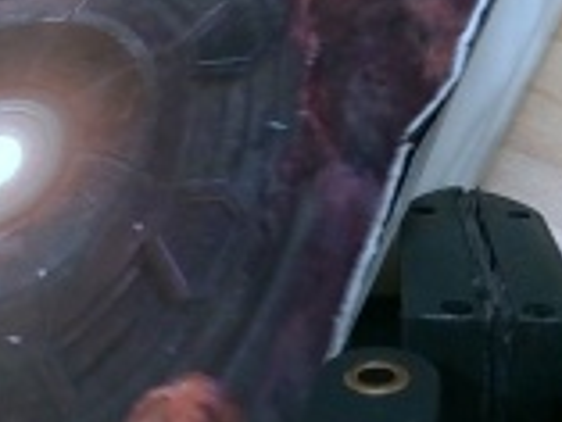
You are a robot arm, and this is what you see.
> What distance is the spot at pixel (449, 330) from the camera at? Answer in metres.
About 0.074 m
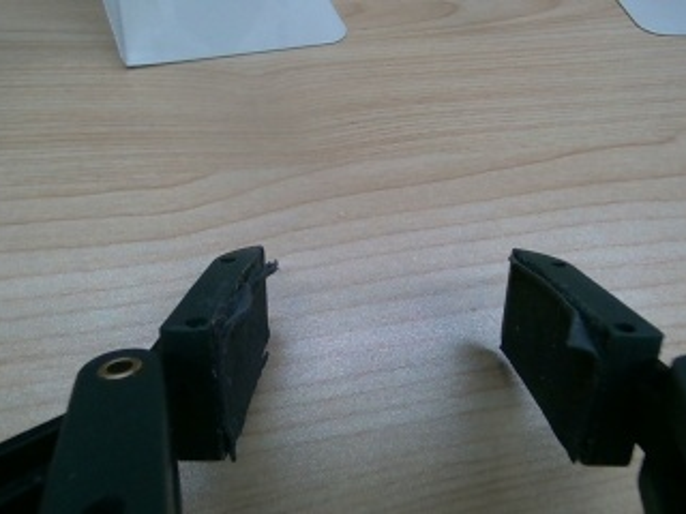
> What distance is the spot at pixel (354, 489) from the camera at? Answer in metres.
About 0.092 m
